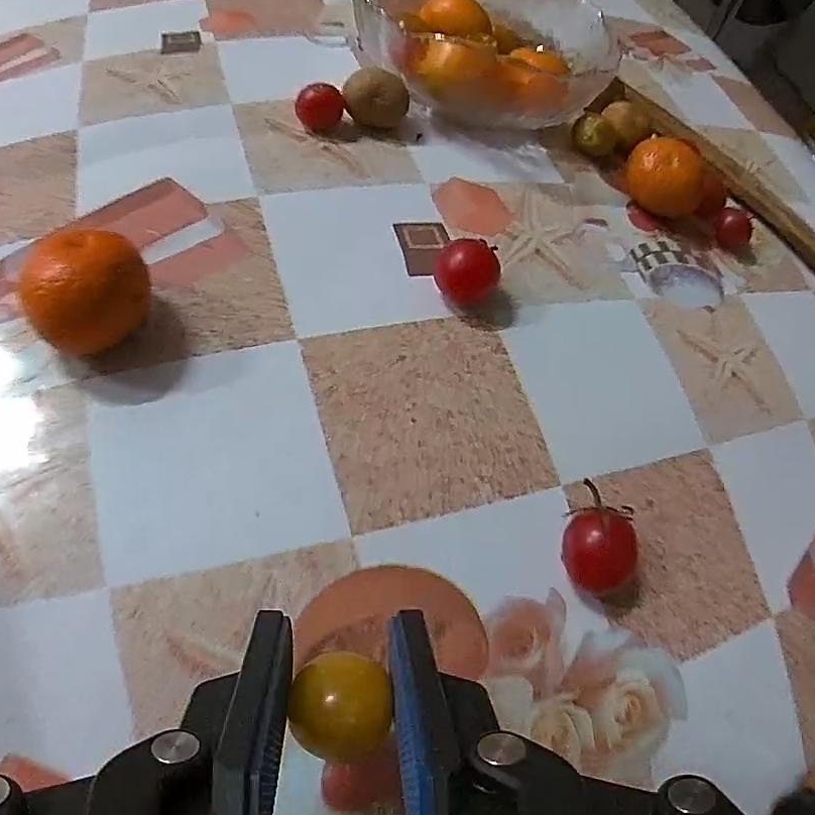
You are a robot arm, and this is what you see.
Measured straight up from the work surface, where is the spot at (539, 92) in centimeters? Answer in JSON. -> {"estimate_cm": 2.6}
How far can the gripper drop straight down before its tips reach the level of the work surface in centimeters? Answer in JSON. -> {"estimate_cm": 2.6}
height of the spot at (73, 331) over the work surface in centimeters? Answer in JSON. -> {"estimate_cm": 1.9}
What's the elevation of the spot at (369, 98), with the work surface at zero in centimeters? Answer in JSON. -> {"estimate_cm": 1.6}
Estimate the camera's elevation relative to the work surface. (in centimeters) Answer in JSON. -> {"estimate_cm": 15.9}
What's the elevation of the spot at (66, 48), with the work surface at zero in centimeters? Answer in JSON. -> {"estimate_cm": 0.0}
